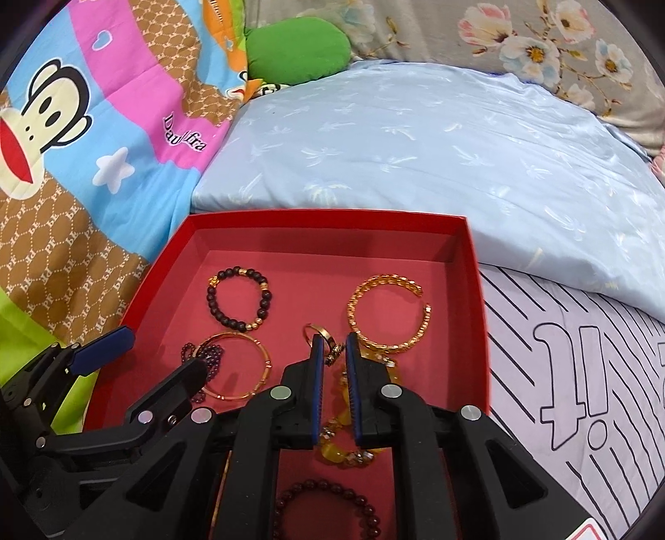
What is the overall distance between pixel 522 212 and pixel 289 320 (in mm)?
212

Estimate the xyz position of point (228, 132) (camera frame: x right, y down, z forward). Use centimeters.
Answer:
(-17.6, -24.8, 35.6)

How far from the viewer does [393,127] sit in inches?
11.19

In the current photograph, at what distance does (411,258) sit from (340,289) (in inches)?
2.41

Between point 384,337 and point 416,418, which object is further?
point 384,337

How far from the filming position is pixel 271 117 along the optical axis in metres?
0.374

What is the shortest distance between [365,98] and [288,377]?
47.5 centimetres

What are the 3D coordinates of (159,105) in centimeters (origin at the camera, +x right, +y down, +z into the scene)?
(-26.8, -26.9, 25.9)

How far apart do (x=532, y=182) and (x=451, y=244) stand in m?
0.141

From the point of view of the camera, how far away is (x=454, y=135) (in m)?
0.259

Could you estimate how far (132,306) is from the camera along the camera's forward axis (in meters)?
0.157

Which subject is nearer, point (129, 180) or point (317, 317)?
point (317, 317)

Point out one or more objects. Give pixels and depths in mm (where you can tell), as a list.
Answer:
- red tray (474, 290): 130 mm
- dark red bead bracelet (328, 511)
- gold cuff (388, 312): 176 mm
- small ring charm (320, 332)
- amber bead bracelet (332, 452)
- patterned white sheet (582, 374)

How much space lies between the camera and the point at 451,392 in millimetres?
133

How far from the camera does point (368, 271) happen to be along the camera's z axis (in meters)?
0.200

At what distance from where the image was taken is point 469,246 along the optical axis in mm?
144

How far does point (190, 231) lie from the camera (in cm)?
21.6

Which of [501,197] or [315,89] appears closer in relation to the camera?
[501,197]
